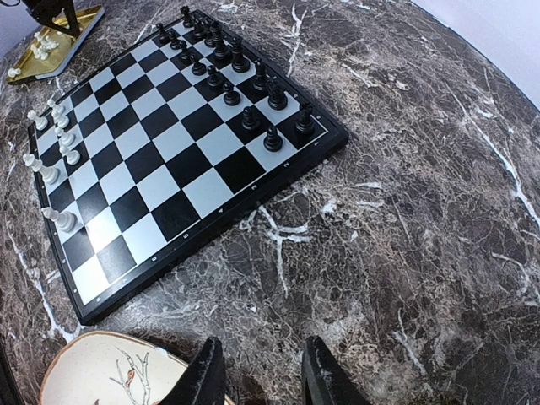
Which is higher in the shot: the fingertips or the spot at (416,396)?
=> The fingertips
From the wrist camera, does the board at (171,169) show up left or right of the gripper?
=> Left
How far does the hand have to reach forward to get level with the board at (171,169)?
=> 16.6 cm
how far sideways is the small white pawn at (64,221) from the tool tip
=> Left: 18.2 cm
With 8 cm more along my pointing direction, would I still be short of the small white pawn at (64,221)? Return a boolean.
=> True
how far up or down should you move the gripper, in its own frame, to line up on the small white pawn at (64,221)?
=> Down: 2.4 cm
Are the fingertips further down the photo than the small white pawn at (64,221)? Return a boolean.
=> True
